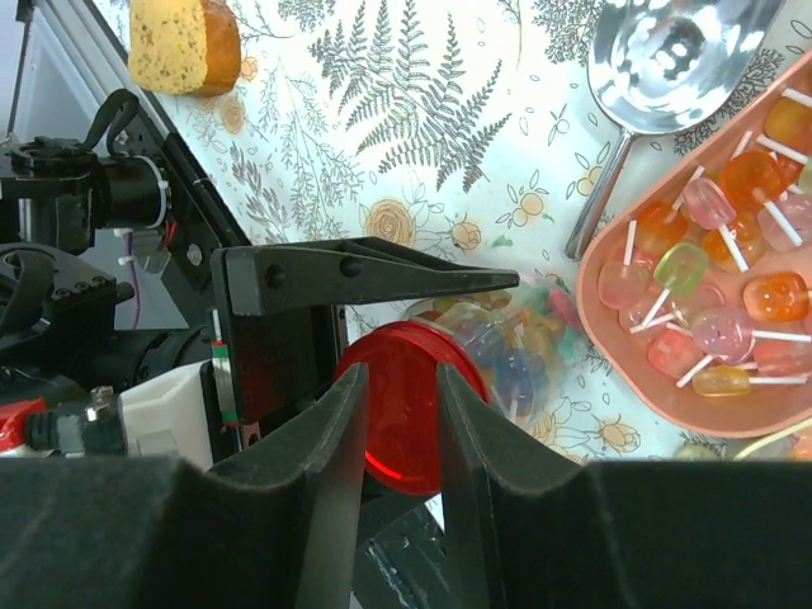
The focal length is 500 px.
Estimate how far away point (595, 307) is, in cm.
23.2
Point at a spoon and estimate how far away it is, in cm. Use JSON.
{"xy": [669, 60], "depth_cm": 20.8}
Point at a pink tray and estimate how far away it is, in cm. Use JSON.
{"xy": [770, 409], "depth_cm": 19.7}
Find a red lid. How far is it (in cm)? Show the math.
Pixel: (404, 352)
Endpoints: (366, 468), (439, 331)
Apparent size = √((439 - 366)² + (468 - 331)²) = 155 px
True size ≈ 6.2 cm
Distance from the camera = focal length · true size / apparent size = 500 · 6.2 / 155 = 20.0 cm
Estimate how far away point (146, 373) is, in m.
0.22
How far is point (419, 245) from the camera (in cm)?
31.7
